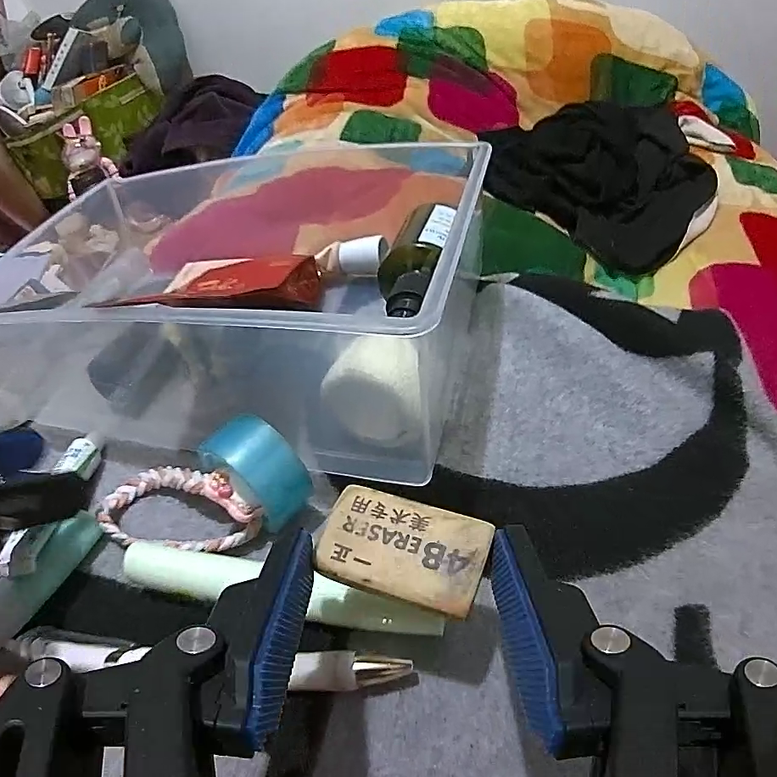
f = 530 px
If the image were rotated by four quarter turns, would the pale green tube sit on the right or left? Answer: Left
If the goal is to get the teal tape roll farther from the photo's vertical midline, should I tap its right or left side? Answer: Right
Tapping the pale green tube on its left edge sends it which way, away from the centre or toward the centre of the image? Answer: Toward the centre
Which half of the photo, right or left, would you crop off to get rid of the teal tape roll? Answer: Left
